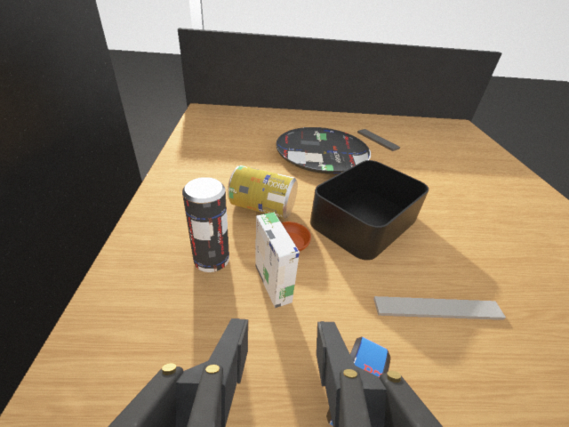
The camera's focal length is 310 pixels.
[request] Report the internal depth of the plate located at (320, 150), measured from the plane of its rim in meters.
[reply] 0.02
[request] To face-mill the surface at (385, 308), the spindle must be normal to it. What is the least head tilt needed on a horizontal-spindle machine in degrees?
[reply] 89
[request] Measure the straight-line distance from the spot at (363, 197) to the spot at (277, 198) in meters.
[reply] 0.20
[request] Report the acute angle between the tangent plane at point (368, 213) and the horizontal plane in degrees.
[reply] 0
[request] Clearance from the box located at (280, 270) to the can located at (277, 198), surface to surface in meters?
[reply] 0.09
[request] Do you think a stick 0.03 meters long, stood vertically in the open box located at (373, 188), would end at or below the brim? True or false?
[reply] True.
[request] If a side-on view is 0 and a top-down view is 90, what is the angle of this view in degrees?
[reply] 38
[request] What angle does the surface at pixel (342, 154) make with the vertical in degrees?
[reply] 90
